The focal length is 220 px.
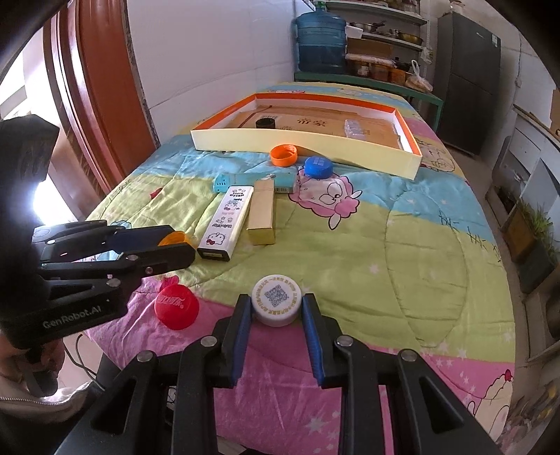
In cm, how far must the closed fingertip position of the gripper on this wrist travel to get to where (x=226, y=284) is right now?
4.0

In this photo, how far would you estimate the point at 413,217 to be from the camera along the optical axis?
17.1cm

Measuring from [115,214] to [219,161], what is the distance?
0.149 m

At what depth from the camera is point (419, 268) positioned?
0.138 metres

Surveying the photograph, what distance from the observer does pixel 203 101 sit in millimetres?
380

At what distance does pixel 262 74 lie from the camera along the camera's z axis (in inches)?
22.72

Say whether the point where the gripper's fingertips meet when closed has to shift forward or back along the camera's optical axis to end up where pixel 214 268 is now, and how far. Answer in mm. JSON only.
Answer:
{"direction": "forward", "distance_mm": 23}

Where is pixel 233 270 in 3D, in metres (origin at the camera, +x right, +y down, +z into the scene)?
(-0.032, 0.018, 0.150)

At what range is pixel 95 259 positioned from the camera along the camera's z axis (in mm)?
164

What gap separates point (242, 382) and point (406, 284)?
12.5cm

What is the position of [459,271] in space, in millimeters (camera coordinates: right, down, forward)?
(151, 22, 131)

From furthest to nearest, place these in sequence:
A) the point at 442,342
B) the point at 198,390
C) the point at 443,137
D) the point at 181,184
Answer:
the point at 443,137 → the point at 181,184 → the point at 442,342 → the point at 198,390

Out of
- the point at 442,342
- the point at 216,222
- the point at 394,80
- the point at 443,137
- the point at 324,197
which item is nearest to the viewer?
the point at 442,342

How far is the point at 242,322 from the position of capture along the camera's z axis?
3.61 inches

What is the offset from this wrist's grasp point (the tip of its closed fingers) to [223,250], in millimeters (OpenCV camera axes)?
(-39, -33, 19)

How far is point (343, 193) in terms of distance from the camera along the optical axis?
0.194m

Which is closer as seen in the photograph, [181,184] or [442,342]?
[442,342]

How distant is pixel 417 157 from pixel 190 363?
10.20 inches

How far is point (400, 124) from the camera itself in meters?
0.274

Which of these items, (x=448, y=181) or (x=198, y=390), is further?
(x=448, y=181)

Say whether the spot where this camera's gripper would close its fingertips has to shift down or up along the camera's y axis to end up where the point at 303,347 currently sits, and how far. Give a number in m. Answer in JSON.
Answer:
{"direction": "down", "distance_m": 0.022}

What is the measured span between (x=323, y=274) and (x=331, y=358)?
7.8 centimetres

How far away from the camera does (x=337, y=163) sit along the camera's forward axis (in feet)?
0.747

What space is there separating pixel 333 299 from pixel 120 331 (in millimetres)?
155

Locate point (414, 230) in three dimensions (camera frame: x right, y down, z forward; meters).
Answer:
(0.120, -0.012, 0.161)

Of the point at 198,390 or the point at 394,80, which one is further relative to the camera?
the point at 394,80

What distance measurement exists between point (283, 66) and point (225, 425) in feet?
3.635
